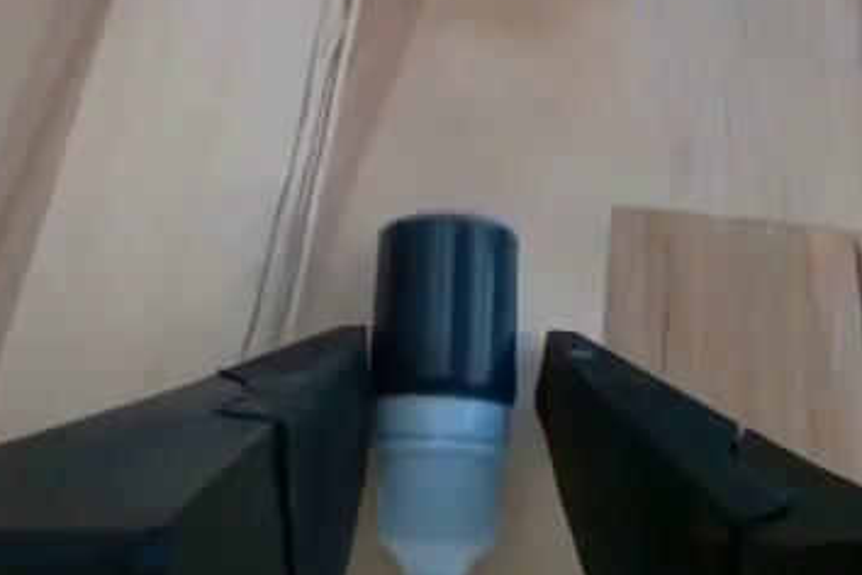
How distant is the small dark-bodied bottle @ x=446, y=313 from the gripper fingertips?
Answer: Right now, the small dark-bodied bottle @ x=446, y=313 is 0.017 m from the gripper tips.
